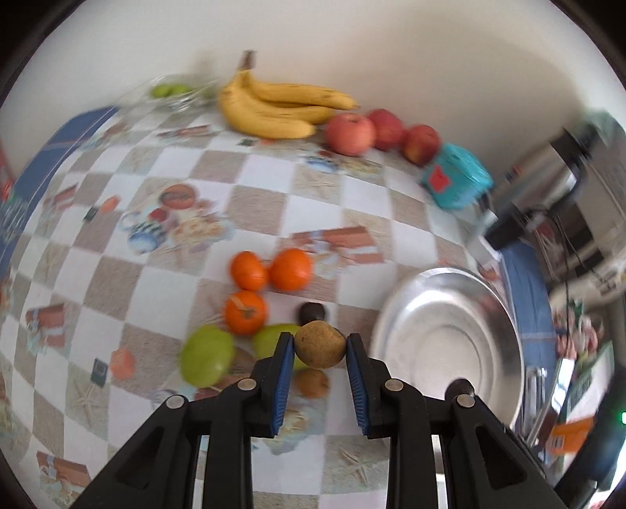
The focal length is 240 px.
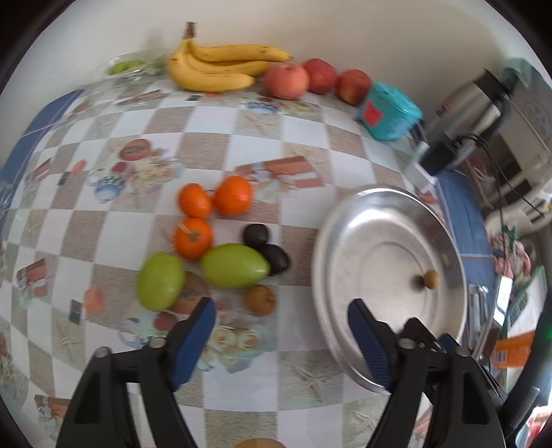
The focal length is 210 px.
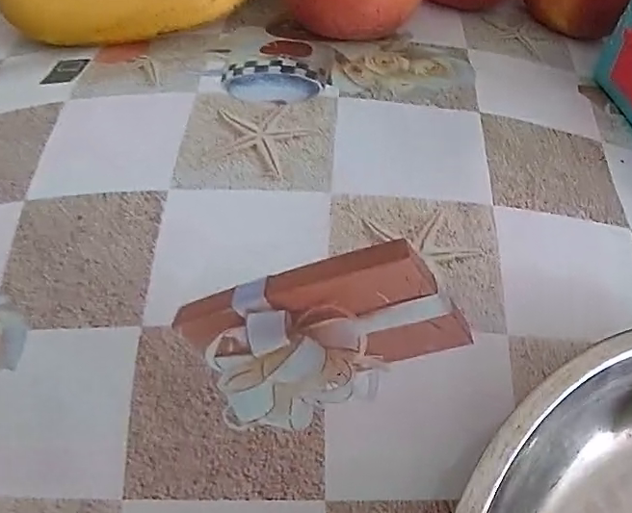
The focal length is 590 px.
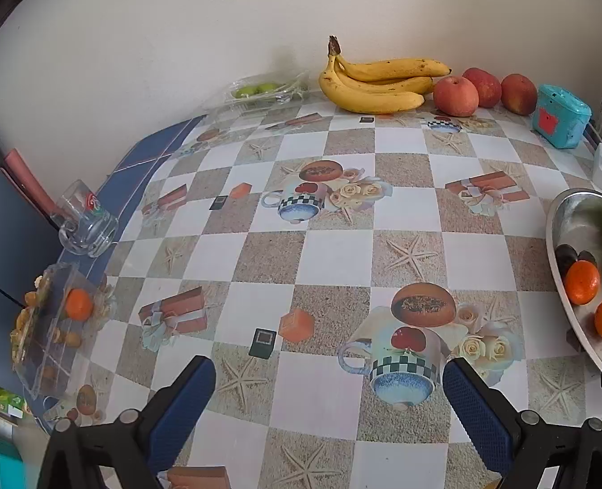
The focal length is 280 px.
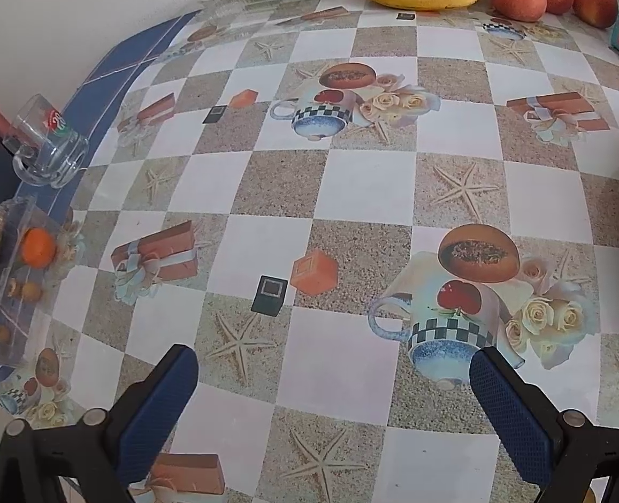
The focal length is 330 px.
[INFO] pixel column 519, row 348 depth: 0.153 m
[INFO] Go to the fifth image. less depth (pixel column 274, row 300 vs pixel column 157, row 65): pixel column 274, row 300
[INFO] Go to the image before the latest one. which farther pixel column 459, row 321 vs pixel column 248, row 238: pixel column 248, row 238
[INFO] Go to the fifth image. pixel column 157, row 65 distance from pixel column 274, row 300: 0.401 m
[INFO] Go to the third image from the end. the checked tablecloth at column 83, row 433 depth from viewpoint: 0.182 m
